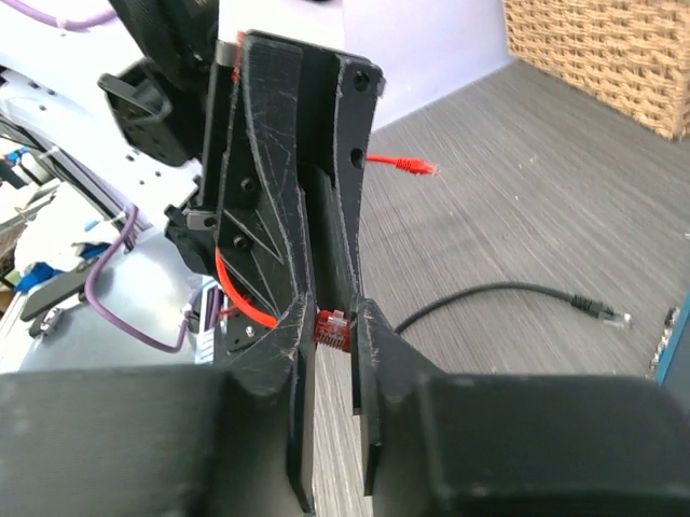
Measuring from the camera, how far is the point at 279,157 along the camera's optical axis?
0.171 m

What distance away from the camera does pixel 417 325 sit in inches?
16.02

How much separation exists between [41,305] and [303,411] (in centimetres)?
81.1

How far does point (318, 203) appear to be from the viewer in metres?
0.190

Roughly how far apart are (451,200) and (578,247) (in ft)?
0.522

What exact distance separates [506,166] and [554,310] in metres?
0.218

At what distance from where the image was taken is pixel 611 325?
1.088 feet

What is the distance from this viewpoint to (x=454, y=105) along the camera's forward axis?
66.0 cm

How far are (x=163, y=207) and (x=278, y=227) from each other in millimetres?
290

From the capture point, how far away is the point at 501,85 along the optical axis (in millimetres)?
641

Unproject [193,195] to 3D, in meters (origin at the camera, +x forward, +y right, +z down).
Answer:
(0.428, -0.156, -0.064)

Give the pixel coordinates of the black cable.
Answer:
[509, 287]

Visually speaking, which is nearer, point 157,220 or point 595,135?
point 157,220

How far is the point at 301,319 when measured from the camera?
4.54 inches

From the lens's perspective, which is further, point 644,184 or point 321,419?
point 644,184

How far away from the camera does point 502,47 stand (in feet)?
2.329

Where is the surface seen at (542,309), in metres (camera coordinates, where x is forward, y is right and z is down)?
(0.365, 0.171, 0.045)

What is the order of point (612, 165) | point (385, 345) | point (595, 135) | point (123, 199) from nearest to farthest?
point (385, 345) < point (612, 165) < point (595, 135) < point (123, 199)
